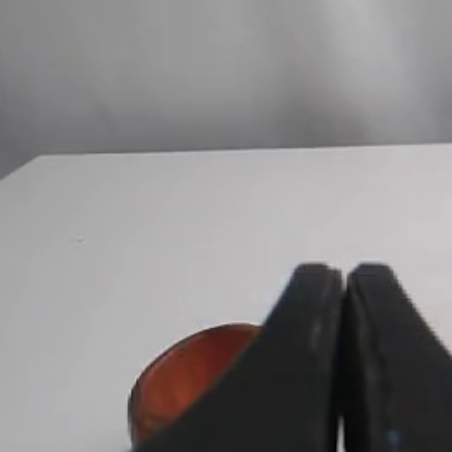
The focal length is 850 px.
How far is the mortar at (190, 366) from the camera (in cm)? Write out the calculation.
Physical span: about 8.5 cm
Endpoints: (128, 422), (239, 323)
Span in the image = sqrt((239 - 128)^2 + (422 - 323)^2) = 149 px
Depth = focal length * physical span / span in the image = 850 * 8.5 / 149 = 48.5 cm
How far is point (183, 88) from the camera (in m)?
1.114
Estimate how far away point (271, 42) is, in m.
1.019
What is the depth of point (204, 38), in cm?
106.0
